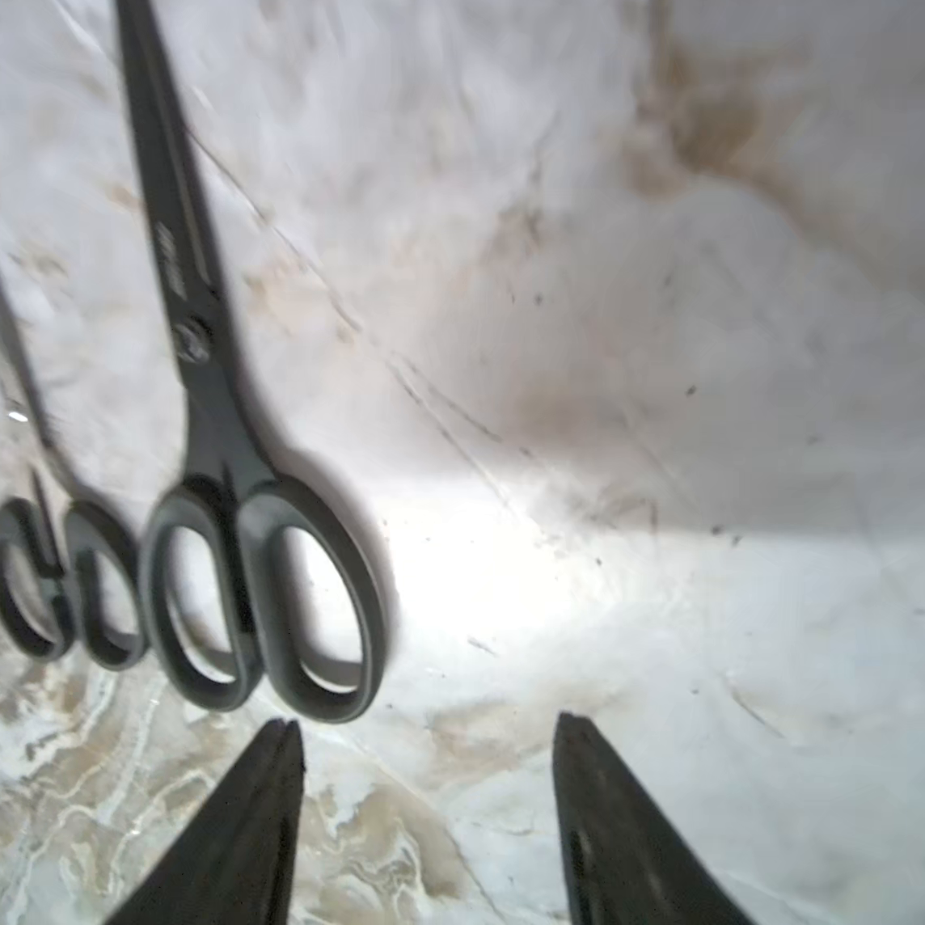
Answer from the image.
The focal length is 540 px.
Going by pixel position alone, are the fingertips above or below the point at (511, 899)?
above
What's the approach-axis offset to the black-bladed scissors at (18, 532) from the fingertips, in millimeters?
approximately 71 mm
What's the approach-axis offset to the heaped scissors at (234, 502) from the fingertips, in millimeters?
approximately 56 mm
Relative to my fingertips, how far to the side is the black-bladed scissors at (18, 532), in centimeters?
12.5 cm to the left
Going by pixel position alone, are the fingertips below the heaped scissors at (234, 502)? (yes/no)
yes
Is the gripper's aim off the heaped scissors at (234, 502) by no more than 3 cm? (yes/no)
no
